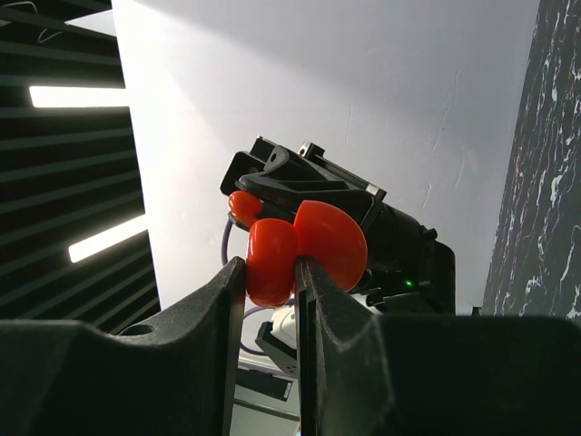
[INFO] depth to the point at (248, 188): 16.8 cm.
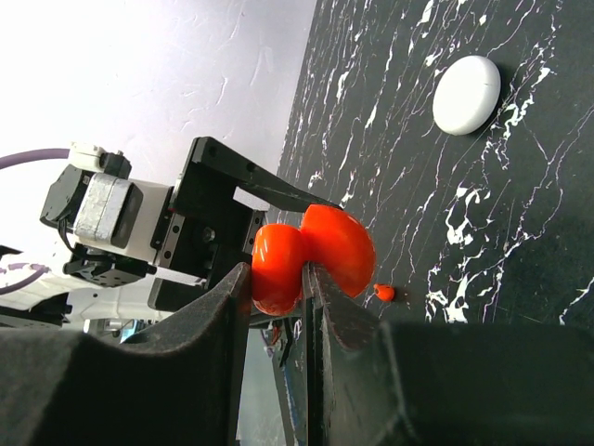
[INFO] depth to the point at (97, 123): 73.0 cm.
